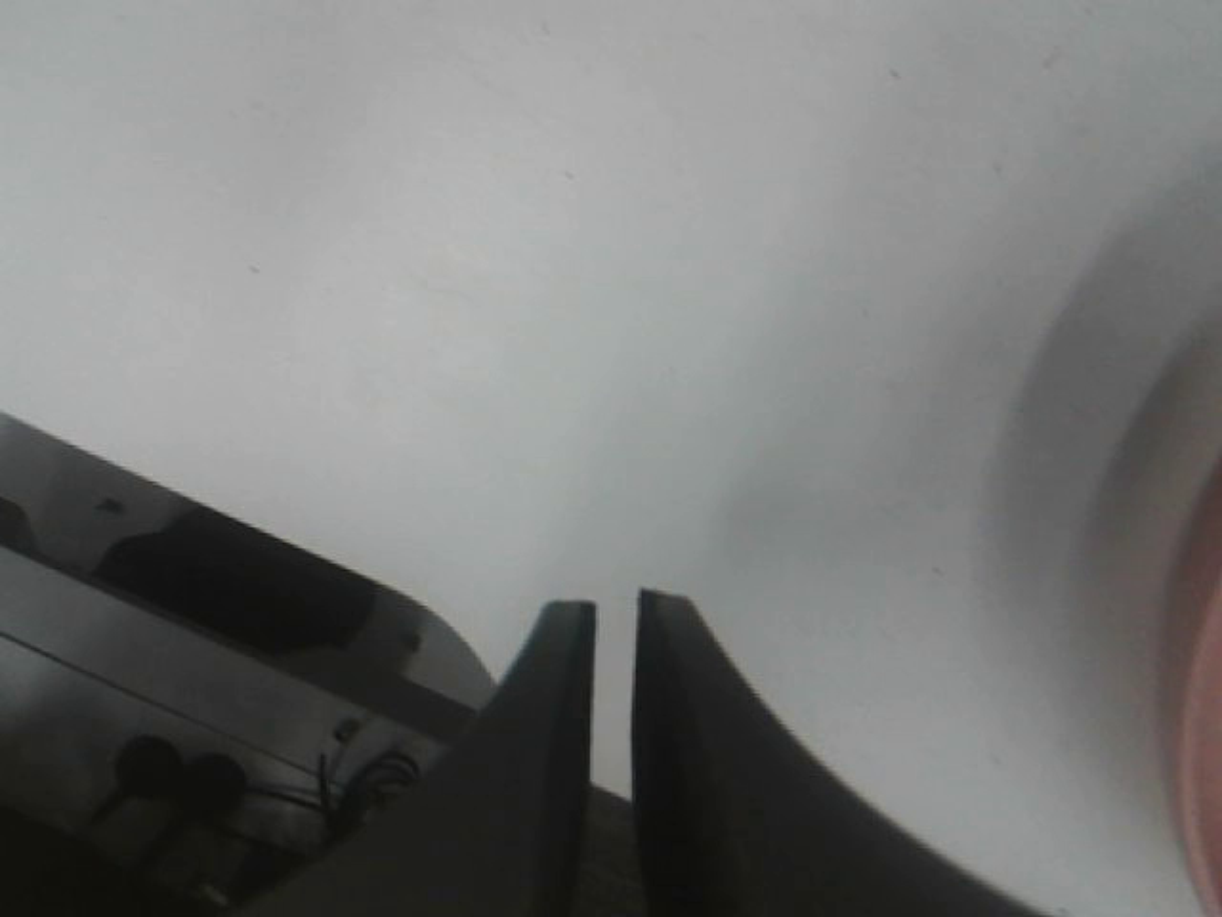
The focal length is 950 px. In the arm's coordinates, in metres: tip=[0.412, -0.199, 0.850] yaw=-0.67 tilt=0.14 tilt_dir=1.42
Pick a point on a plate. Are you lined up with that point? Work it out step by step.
Plate: at (1203, 763)
Spot straight below the gripper: (632, 457)
Error right in the picture: about 0.126 m
Error up in the picture: about -0.062 m
Picture right, in the arm's axes = (cos(yaw), sin(yaw)) = (cos(-0.67), sin(-0.67)) = (0.784, -0.621)
Picture up, in the arm's axes = (-sin(yaw), cos(yaw)) = (0.621, 0.784)
Move = error right * picture right + error up * picture up = 0.126 * (0.784, -0.621) + (-0.062) * (0.621, 0.784) = (0.060, -0.127) m
New position = tip + move = (0.412, -0.199) + (0.060, -0.127) = (0.472, -0.326) m
Distance to move = sqrt(0.060^2 + (-0.127)^2) = 0.140 m
Lined up (within 0.02 m)? 0.140 >= 0.02, so no
